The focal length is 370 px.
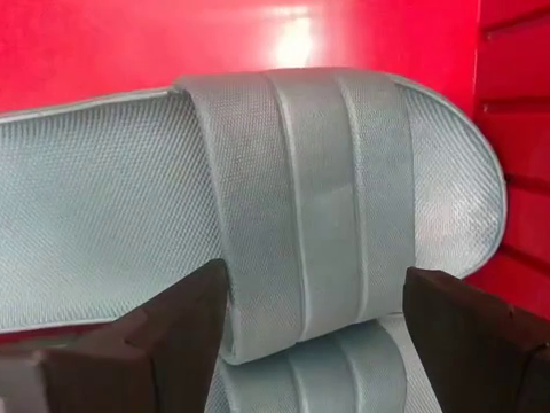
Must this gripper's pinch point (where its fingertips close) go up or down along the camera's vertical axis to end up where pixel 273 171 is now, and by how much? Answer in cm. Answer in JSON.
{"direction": "up", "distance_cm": 2.9}

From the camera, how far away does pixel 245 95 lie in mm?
110

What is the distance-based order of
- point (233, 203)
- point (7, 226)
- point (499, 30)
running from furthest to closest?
point (499, 30) → point (7, 226) → point (233, 203)

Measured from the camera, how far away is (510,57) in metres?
0.152

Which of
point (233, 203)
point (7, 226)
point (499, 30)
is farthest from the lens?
point (499, 30)

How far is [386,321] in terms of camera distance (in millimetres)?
155

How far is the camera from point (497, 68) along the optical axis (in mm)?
159

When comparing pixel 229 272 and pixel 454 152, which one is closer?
pixel 229 272

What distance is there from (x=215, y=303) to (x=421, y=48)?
148mm

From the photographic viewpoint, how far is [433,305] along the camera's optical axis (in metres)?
0.085

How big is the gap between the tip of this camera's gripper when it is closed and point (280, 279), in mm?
15

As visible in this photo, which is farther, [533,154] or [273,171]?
[533,154]

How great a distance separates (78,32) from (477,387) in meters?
0.176

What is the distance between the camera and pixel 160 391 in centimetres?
6.1

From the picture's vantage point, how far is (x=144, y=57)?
6.08 inches

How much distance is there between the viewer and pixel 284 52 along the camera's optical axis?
161mm

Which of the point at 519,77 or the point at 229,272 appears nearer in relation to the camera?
the point at 229,272

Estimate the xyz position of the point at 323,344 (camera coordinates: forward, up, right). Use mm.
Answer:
(143, -53, 19)

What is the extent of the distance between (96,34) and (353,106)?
10.9cm

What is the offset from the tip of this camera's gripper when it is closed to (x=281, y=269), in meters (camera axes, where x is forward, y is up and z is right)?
(0.010, -0.001, -0.010)

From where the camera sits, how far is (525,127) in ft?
0.488

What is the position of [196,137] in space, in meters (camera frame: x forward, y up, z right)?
(0.133, 0.025, -0.028)

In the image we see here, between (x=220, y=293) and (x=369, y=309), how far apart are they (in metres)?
0.065

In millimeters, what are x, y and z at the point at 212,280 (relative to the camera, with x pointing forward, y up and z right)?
(89, -18, -15)

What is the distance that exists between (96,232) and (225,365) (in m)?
0.069

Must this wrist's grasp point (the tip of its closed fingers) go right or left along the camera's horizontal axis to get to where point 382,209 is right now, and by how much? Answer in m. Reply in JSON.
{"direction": "right", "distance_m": 0.025}
